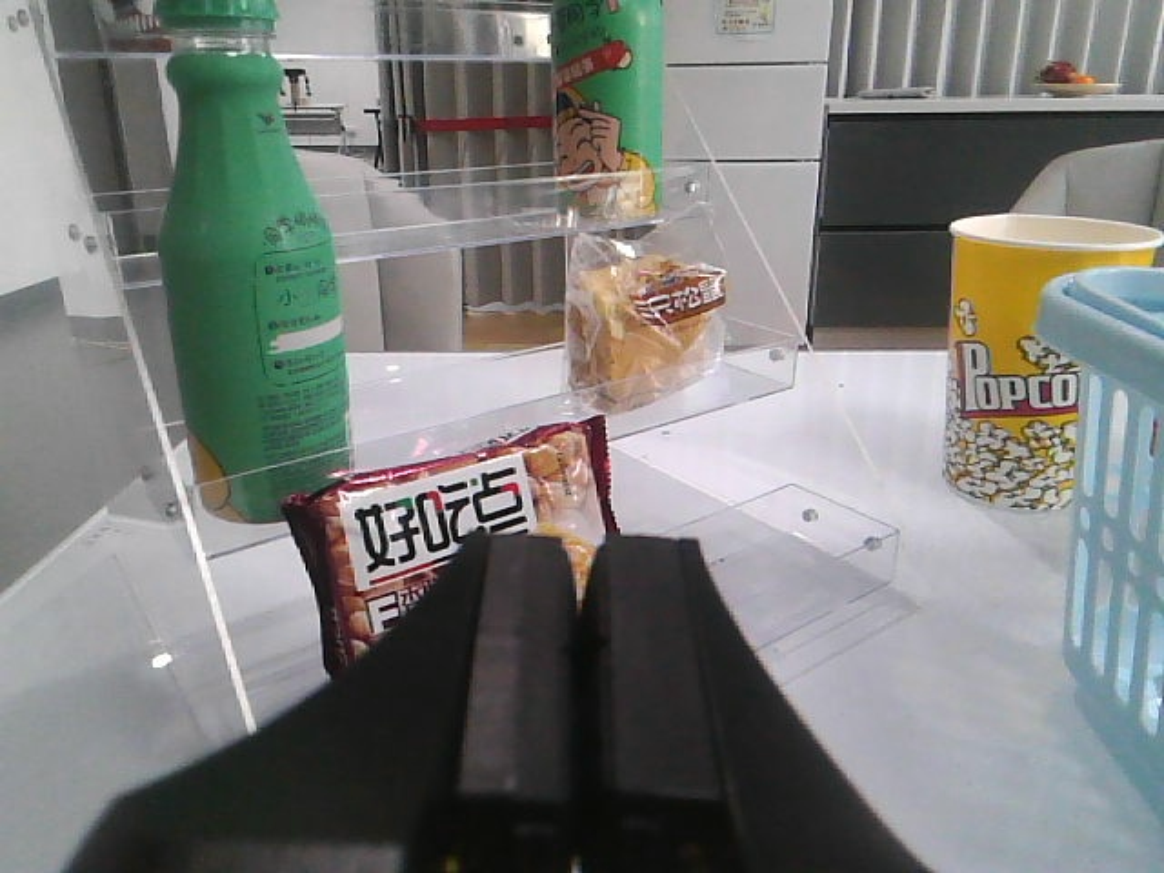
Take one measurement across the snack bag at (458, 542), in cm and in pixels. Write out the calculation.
Real span ≈ 13.1 cm
Edge pixels: (313, 581), (607, 504)
Apparent span = sqrt((607 - 313)^2 + (581 - 504)^2) = 304 px
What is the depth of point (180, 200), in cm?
33.3
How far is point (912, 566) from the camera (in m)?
0.53
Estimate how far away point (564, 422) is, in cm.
41.7
